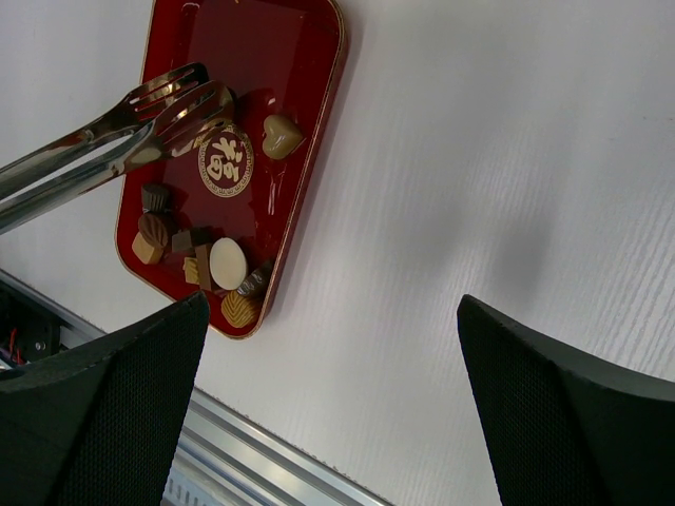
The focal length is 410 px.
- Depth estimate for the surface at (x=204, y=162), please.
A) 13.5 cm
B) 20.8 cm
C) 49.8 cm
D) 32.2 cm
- D
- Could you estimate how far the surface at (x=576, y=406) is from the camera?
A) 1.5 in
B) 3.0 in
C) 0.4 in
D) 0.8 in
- B
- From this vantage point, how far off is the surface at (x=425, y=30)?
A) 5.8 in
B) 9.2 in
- B
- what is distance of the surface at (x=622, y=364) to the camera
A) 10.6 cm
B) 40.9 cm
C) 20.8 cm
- C
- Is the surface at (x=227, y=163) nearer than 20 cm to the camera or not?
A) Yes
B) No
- B
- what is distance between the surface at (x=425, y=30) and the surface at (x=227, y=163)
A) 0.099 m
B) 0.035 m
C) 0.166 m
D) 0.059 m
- C
